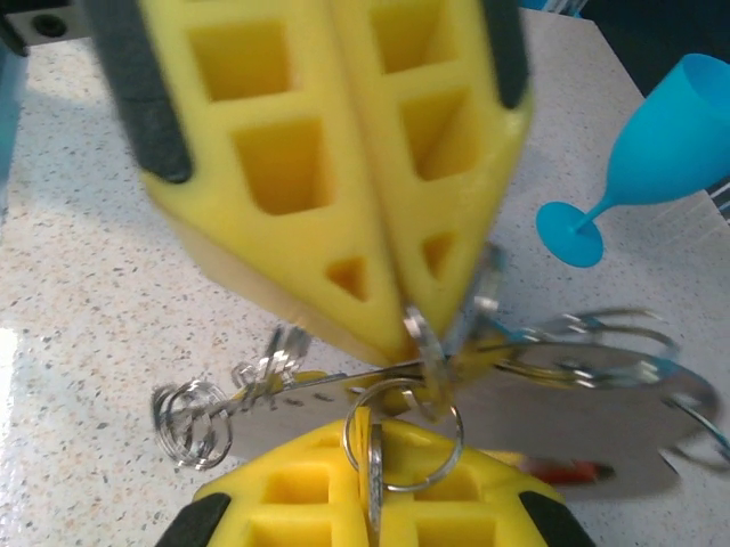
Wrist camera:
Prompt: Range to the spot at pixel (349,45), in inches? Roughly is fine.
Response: 2

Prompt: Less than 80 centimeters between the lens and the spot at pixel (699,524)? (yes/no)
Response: yes

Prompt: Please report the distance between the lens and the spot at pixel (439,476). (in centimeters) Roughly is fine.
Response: 7

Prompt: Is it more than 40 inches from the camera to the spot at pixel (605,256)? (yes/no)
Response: no

